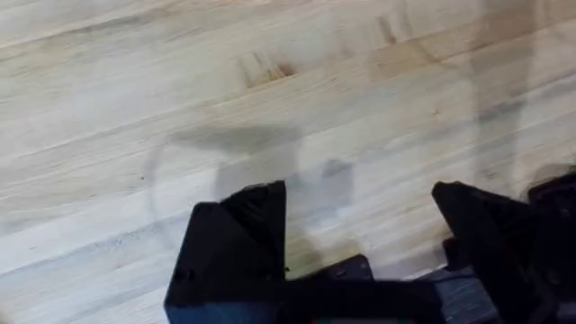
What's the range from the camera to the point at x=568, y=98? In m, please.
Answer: 0.548
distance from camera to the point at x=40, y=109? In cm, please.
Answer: 43.1
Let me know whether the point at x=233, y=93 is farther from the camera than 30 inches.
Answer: no
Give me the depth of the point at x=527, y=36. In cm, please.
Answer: 53.2
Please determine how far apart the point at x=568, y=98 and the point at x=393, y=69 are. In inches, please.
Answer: 12.3
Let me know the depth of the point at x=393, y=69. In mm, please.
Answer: 500
